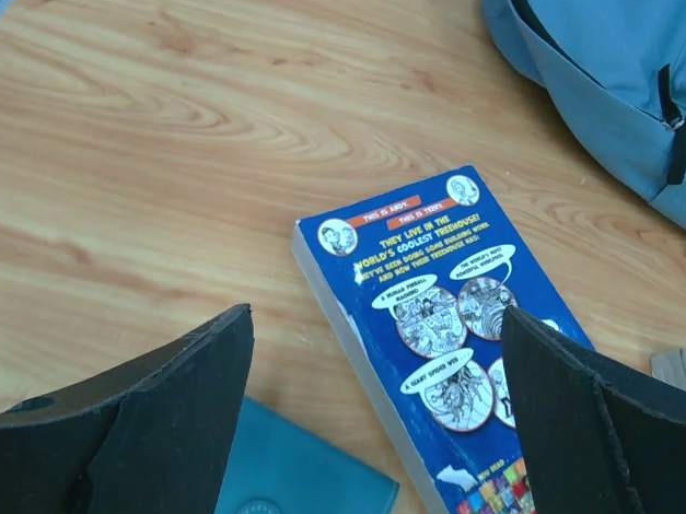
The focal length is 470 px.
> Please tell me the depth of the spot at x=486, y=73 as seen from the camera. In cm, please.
38.3 centimeters or so.
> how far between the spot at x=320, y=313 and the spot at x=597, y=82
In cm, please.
It comes to 25.0 centimeters.
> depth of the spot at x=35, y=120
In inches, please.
Depth: 11.8 inches.
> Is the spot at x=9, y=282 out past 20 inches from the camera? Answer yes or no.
No
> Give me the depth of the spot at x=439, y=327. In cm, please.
Maybe 25.4 centimeters.
